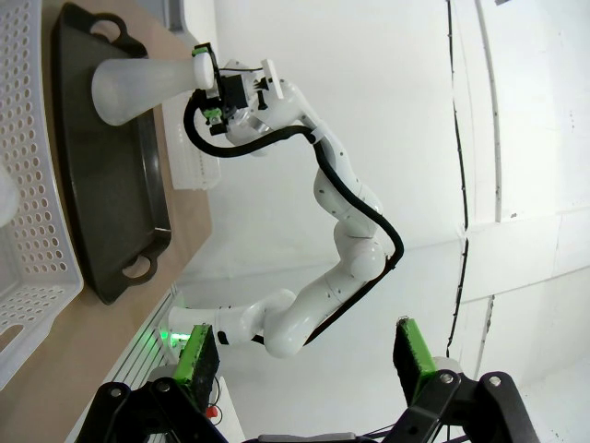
Operator: Which sits closer to the camera, the spot at pixel (489, 344) or the spot at pixel (332, 110), in this frame?
(1) the spot at pixel (489, 344) (2) the spot at pixel (332, 110)
Robot: 2
Operator: How far does the camera sit from the spot at pixel (127, 231)?
(1) 1.15m (2) 0.32m (3) 0.49m (4) 0.75m
Robot: 3
Operator: How far away from the viewer does the spot at pixel (489, 329) sit?
(1) 1.85m (2) 3.17m
Robot: 1
Operator: Check: the spot at pixel (550, 59) nearer than 3m to camera?
(1) No (2) Yes
Robot: 2
